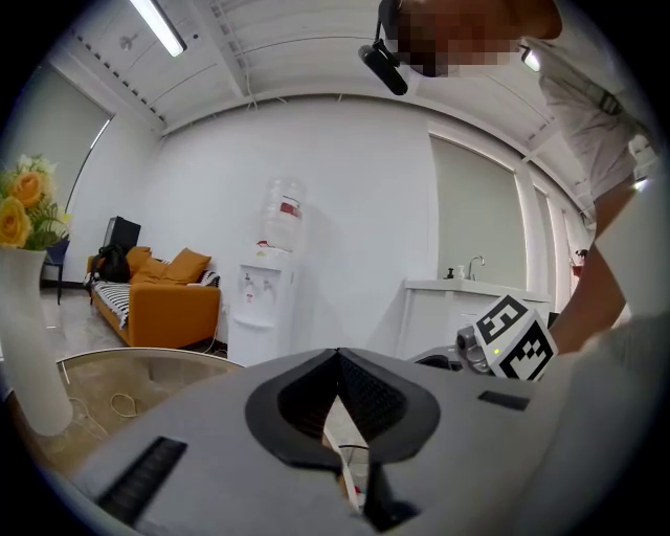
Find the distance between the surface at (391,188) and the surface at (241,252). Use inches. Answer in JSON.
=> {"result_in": 51.0}
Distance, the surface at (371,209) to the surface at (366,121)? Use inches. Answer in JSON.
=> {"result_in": 41.9}
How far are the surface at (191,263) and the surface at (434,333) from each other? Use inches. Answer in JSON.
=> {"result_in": 68.2}
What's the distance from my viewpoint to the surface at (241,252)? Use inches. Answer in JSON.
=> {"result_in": 44.9}
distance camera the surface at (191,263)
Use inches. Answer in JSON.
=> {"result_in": 40.4}
